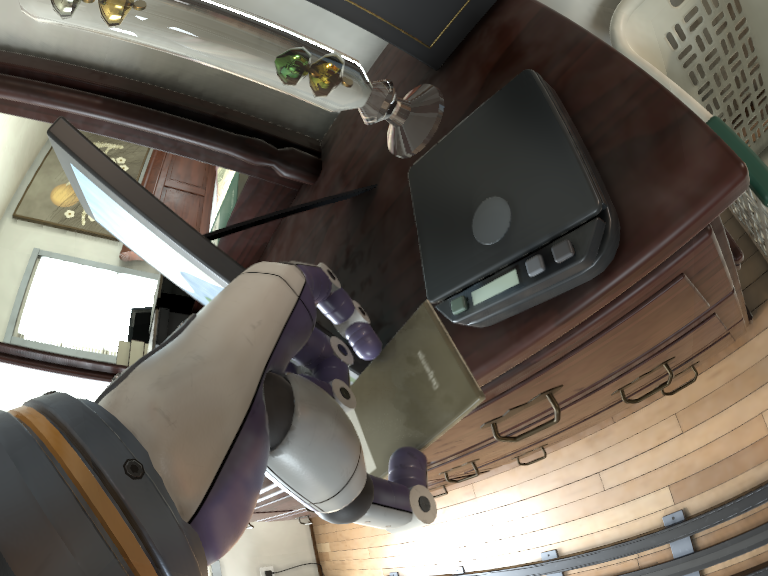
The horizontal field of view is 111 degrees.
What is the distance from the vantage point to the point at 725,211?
0.743 meters

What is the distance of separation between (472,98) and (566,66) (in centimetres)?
10.0

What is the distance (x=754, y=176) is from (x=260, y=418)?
1.567 ft

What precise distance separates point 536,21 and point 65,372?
1318mm

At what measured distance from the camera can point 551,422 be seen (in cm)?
37.8

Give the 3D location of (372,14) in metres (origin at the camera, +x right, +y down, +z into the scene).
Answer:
(-0.011, -0.252, 0.304)

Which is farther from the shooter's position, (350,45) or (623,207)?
(350,45)

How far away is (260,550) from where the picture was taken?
1.824 metres

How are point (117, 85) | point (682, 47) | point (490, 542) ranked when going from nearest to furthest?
point (117, 85) < point (682, 47) < point (490, 542)

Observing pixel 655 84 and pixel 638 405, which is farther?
pixel 638 405

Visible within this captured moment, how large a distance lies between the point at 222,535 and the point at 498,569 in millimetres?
1387

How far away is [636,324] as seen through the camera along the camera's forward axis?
274 mm

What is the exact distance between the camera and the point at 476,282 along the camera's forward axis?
0.264 m

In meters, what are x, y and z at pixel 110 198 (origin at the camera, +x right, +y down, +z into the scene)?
(-0.183, -0.060, 0.216)

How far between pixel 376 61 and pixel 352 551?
2.095 m

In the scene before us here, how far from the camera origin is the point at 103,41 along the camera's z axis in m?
0.376

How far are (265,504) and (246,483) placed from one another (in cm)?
81.2

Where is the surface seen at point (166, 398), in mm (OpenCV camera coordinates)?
(-43, 22, 69)

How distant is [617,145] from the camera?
8.11 inches

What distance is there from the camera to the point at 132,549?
4.4 cm

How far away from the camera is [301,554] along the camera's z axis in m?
1.937

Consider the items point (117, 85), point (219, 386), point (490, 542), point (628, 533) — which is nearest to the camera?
point (219, 386)

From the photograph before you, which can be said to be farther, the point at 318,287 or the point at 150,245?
the point at 150,245
